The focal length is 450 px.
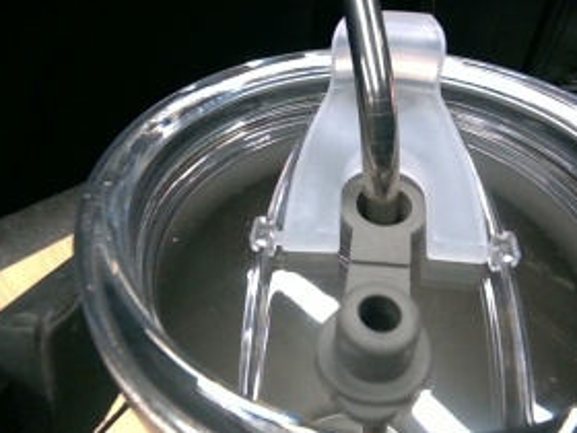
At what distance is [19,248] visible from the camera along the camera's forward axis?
4.241 ft

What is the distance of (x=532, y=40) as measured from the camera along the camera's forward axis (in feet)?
4.25

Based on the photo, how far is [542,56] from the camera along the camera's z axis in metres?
1.32

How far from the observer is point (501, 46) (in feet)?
4.28

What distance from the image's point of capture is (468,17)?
1.25m

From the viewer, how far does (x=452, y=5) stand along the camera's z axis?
1.23 metres

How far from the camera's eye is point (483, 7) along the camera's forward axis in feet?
4.01

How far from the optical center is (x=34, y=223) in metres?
1.34

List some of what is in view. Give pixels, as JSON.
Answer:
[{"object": "metal straw", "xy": [367, 79]}, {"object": "clear lid", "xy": [409, 264]}]
